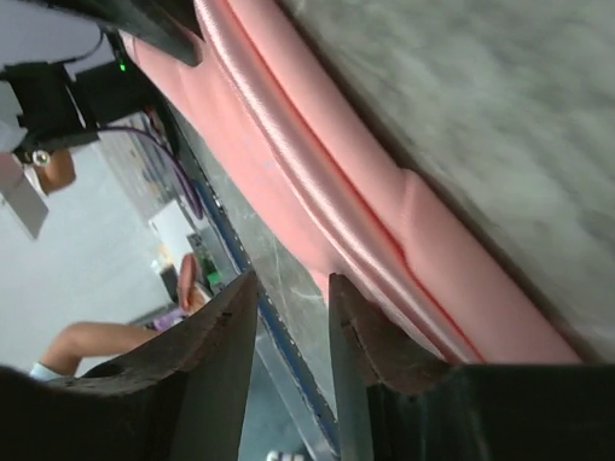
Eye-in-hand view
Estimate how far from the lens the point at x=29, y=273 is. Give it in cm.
272
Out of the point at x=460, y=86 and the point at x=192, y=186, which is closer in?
point at x=460, y=86
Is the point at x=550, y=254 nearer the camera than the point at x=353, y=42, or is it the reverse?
point at x=550, y=254
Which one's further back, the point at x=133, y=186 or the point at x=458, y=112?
point at x=133, y=186
